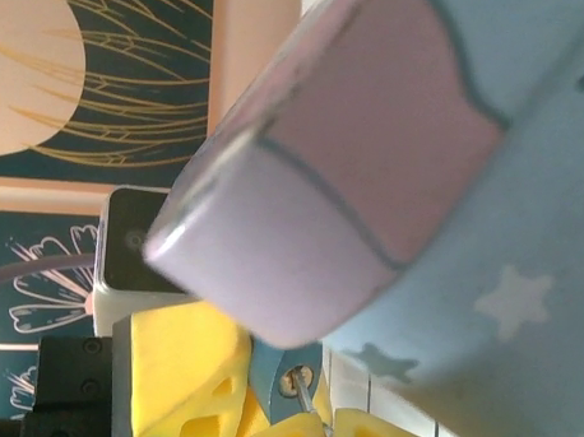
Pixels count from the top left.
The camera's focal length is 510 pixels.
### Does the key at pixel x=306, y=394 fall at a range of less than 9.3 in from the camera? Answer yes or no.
Yes

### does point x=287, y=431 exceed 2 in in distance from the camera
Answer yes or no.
Yes

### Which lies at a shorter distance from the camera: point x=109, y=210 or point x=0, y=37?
Point x=109, y=210

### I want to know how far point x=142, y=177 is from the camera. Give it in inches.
27.5 in

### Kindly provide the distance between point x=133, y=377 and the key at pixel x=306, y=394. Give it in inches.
1.8 in

